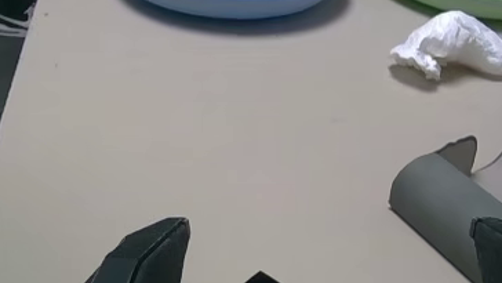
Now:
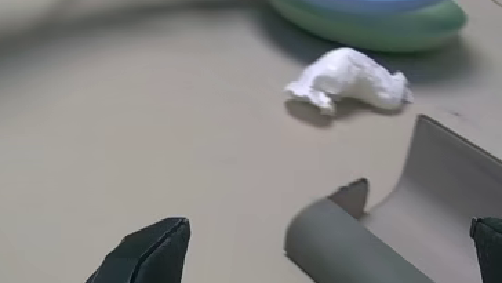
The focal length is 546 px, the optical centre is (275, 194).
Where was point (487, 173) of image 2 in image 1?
out of view
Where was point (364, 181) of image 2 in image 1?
[473, 139]
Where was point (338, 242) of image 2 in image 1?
[446, 195]
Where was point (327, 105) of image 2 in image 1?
[433, 68]
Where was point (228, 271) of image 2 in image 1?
[333, 221]
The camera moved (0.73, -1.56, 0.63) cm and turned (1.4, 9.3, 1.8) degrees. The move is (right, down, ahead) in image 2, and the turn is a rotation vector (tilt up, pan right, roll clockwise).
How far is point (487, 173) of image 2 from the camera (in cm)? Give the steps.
Match in image 1: out of view, so can't triangulate
Depth by eye: about 25.1 cm
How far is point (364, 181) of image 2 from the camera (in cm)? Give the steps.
Match in image 1: (473, 139)
Lens distortion: small
Without the rotation = (473, 139) rotated by (-1.4, -9.3, -1.8) degrees = (376, 150)
Parallax in y = 150 - 181 = -31 px
Pixels from centre = 150 - 194 = -44 px
Depth = (focal length * move down - pixels from centre * move ahead) / parallax = (546 * (-1.56) - (-44) * 0.63) / (-31) = (-851.76 - (-27.72)) / (-31) = -824.04 / (-31) = 26.6 cm
